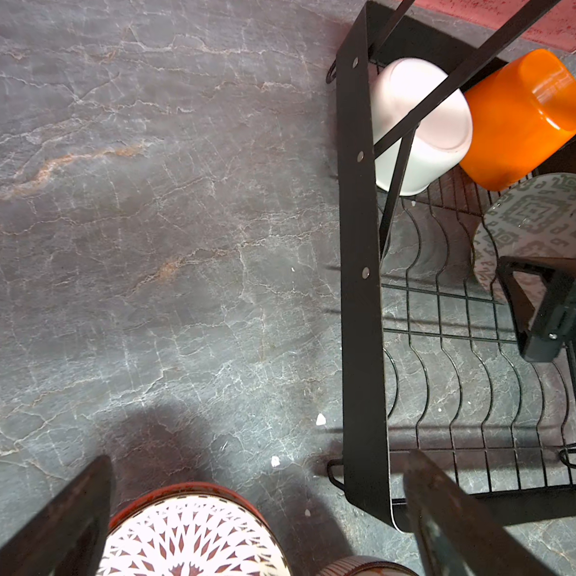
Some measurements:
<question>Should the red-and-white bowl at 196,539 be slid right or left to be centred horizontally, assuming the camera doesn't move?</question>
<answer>Right</answer>
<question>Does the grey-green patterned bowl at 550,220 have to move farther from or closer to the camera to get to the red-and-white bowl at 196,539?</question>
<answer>Closer</answer>
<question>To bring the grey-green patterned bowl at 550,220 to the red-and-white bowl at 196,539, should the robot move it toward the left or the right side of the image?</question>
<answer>Left</answer>
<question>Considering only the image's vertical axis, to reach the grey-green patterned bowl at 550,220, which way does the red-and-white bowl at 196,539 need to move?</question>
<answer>Up</answer>
